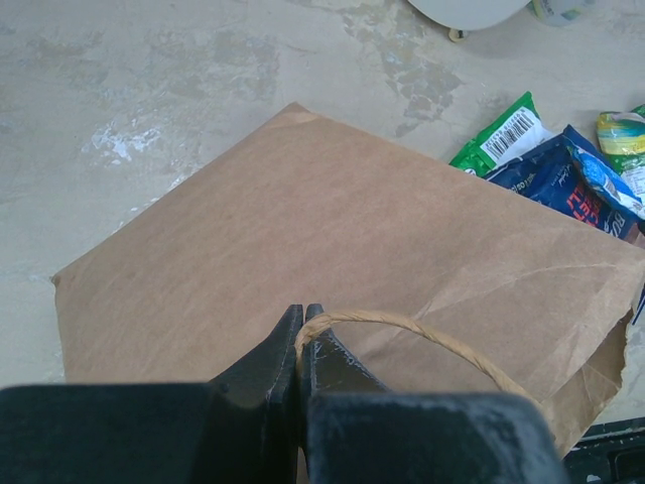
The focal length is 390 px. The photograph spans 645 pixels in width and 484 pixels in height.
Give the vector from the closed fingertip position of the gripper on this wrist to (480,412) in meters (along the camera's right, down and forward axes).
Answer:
(0.021, -0.011, -0.117)

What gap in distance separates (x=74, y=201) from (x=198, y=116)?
153 mm

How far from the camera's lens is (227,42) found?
17.20 inches

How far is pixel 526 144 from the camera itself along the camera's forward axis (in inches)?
18.34

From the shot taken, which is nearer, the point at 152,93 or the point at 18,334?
the point at 18,334

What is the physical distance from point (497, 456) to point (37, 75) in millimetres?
518

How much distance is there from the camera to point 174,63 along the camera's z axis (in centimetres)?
42.4

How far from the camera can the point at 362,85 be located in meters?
0.461

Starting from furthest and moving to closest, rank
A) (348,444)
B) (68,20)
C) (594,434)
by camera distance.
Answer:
(594,434) → (68,20) → (348,444)

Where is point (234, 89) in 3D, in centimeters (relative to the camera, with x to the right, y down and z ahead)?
(-10.3, -17.3, 43.3)

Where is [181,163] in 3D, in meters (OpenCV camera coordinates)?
(-0.155, -0.086, 0.414)

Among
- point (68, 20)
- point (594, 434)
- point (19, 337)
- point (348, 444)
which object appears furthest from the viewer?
point (594, 434)

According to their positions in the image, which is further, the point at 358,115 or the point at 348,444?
the point at 358,115

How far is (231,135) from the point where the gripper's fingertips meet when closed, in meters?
0.329

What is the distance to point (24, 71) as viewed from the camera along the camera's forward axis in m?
0.396

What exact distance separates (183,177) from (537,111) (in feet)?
1.456

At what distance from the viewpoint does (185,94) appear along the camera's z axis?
423 millimetres

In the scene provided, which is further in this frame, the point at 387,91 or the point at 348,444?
the point at 387,91

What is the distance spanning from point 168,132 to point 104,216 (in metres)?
0.109

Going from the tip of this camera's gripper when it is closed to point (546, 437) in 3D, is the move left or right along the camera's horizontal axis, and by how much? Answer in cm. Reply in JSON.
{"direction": "right", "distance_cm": 2.6}

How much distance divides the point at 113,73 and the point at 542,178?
18.28 inches

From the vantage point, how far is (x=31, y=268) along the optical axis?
0.379 metres

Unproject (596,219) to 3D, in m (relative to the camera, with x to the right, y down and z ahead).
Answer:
(0.282, -0.027, 0.407)

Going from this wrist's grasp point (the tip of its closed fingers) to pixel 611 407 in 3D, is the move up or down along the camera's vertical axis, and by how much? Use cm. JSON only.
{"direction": "down", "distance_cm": 17.6}

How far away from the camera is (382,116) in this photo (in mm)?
462

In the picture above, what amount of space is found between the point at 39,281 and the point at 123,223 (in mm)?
95

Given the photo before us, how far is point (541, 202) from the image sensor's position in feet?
1.287
